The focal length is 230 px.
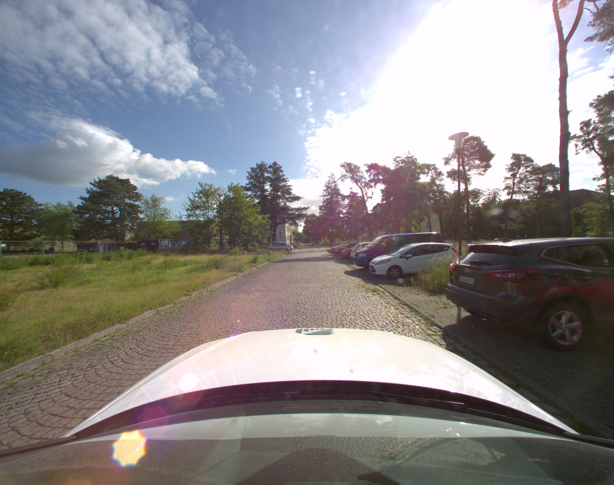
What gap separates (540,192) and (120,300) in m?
74.6

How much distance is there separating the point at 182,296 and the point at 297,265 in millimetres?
8709

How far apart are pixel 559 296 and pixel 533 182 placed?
7328 centimetres

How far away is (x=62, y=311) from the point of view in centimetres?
522

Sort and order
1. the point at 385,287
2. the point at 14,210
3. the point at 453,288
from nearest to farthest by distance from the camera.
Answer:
the point at 453,288, the point at 385,287, the point at 14,210

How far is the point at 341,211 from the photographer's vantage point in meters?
74.2

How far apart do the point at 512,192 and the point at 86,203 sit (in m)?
96.7

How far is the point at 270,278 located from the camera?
963cm

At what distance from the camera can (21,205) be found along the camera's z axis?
2366 inches

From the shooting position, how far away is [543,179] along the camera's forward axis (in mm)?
48434

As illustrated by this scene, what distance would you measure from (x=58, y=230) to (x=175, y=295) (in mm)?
79521

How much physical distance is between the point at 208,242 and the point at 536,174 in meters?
67.9

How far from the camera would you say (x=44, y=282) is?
8.18 metres

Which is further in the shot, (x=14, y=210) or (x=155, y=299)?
(x=14, y=210)

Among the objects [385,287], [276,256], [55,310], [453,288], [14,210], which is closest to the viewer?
[453,288]

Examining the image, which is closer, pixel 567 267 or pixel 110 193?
pixel 567 267

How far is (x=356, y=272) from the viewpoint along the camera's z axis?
11901 millimetres

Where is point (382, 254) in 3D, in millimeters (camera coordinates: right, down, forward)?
(3446, 637, 11112)

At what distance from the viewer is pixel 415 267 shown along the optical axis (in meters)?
9.65

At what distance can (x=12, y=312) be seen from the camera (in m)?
5.28

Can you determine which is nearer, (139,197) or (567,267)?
(567,267)

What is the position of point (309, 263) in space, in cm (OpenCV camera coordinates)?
(-10, 153, 1584)

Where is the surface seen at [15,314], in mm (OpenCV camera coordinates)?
(-6094, 1497, 4728)
